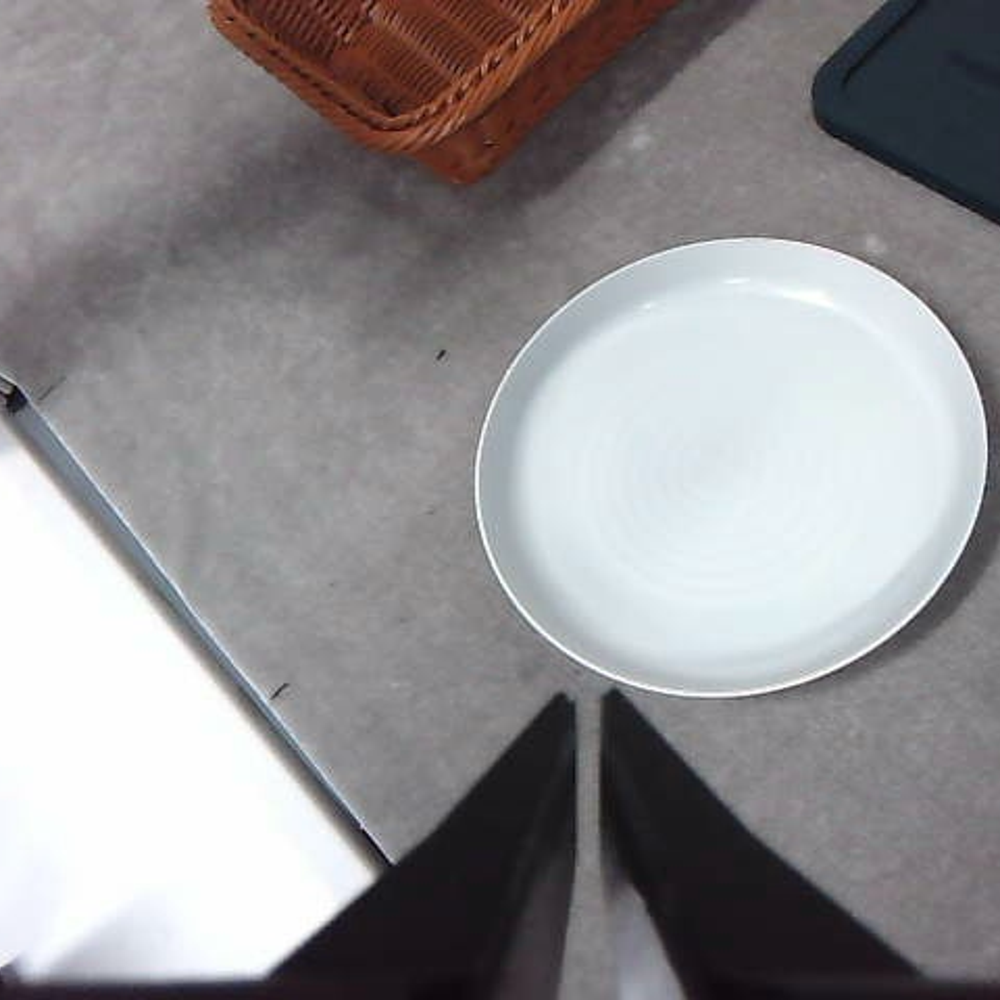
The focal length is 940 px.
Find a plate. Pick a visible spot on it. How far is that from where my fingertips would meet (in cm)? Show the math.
Where the fingertips would meet: pixel (590, 722), depth ≈ 12.3 cm
Plate: pixel (736, 463), depth ≈ 35.4 cm
Ahead = object depth - fingertip depth = 35.4 - 12.3 = 23.1 cm
Right of the fingertips ≈ 5.7 cm
Down from the fingertips ≈ -4.2 cm
Total distance = sqrt(ahead^2 + right^2 + down^2) = sqrt(23.1^2 + 5.7^2 + (-4.2)^2) = 24.2 cm
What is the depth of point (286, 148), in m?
0.500
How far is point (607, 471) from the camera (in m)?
0.367
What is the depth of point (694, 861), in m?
0.080
